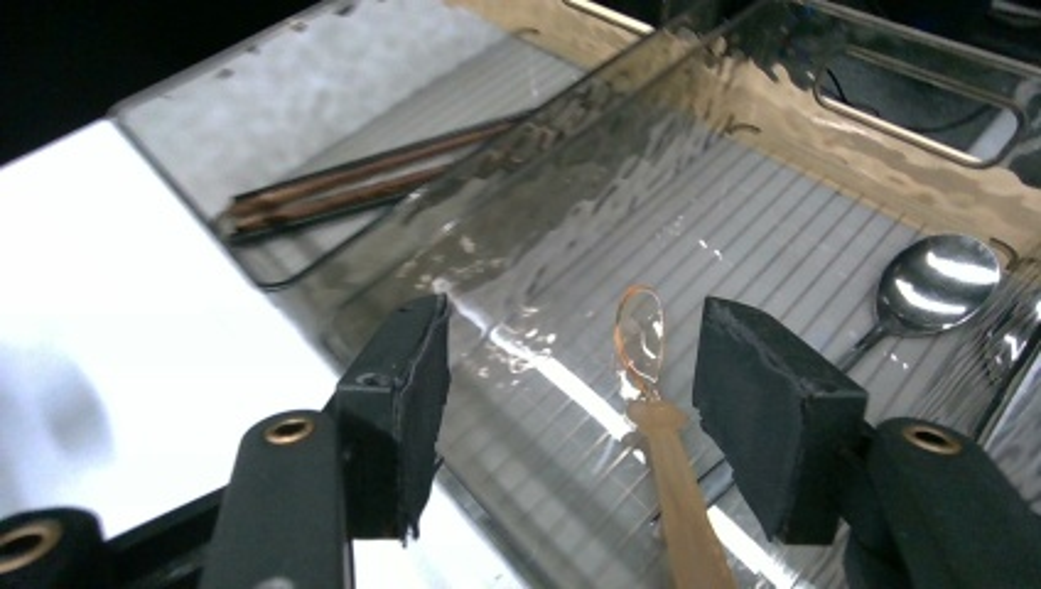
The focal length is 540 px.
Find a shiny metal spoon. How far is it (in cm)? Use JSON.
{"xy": [926, 288], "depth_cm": 21.6}
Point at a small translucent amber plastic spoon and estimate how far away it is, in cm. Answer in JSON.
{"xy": [659, 452], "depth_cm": 19.9}
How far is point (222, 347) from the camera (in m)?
0.255
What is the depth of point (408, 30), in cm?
32.5
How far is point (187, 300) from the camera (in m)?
0.274
